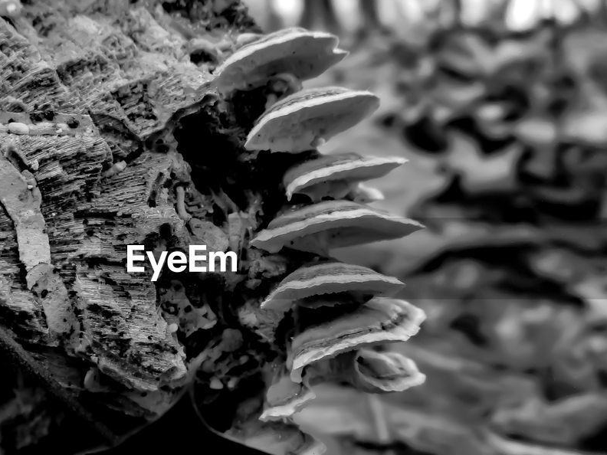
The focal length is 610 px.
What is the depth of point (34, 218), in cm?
11.5
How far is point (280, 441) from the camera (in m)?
0.127
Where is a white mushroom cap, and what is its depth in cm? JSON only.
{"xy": [331, 227], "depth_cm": 12.1}
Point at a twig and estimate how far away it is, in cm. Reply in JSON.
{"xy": [1, 332], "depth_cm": 10.7}
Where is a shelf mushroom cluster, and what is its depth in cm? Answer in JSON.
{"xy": [325, 222], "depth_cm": 11.6}
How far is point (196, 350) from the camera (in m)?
0.133
